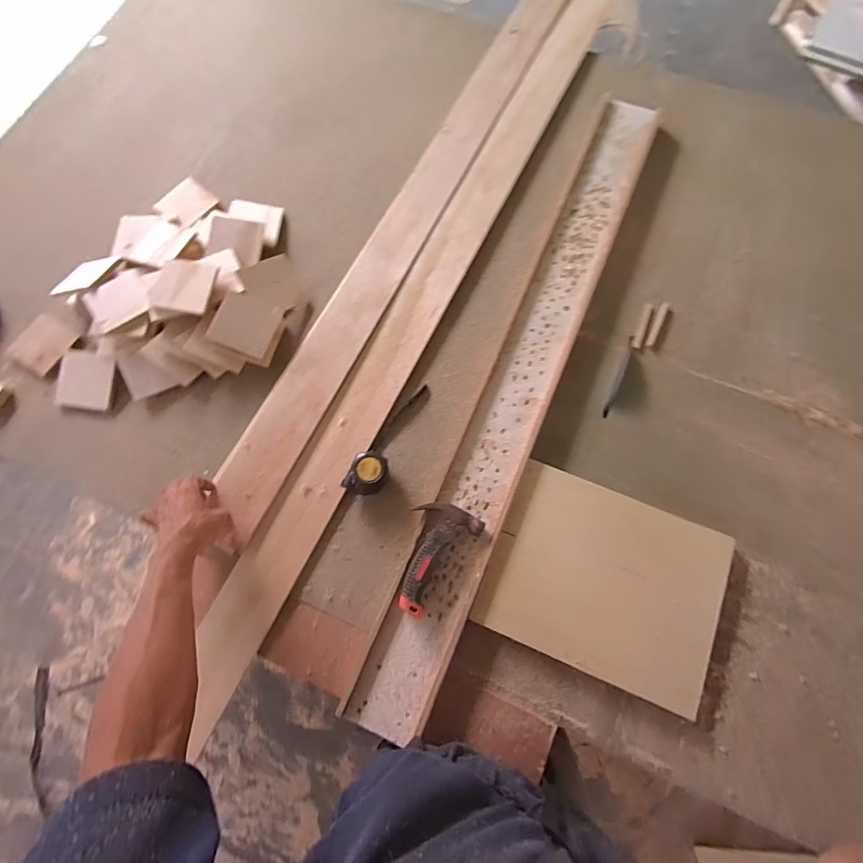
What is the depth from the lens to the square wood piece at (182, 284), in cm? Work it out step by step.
Edge pixels: (149, 289), (213, 289)
True span across the line of sight ≈ 10.5 cm
Span in pixels = 213 - 149 = 64 px
Focal length ≈ 440 px
Depth = focal length * true span / span in pixels = 440 * 10.5 / 64 = 72.2 cm
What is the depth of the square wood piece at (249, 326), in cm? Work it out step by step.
Edge pixels: (217, 310), (273, 340)
True span across the line of sight ≈ 10.5 cm
Span in pixels = sqrt((273 - 217)^2 + (340 - 310)^2) = 64 px
Depth = focal length * true span / span in pixels = 440 * 10.5 / 64 = 72.2 cm
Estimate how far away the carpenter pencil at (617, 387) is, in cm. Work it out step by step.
Edge pixels: (630, 347), (604, 418)
True span across the line of sight ≈ 12.5 cm
Span in pixels = sqrt((630 - 604)^2 + (418 - 347)^2) = 76 px
Depth = focal length * true span / span in pixels = 440 * 12.5 / 76 = 72.4 cm
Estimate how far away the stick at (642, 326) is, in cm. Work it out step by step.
Edge pixels: (652, 303), (634, 349)
True span across the line of sight ≈ 8.4 cm
Span in pixels = sqrt((652 - 634)^2 + (349 - 303)^2) = 49 px
Depth = focal length * true span / span in pixels = 440 * 8.4 / 49 = 75.4 cm
